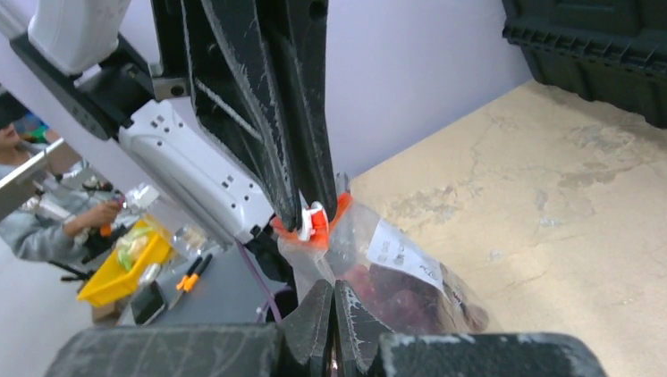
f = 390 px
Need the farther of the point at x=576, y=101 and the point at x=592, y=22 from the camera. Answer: the point at x=576, y=101
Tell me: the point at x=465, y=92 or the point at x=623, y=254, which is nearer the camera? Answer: The point at x=623, y=254, it seems.
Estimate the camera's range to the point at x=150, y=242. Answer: 1164 mm or so.
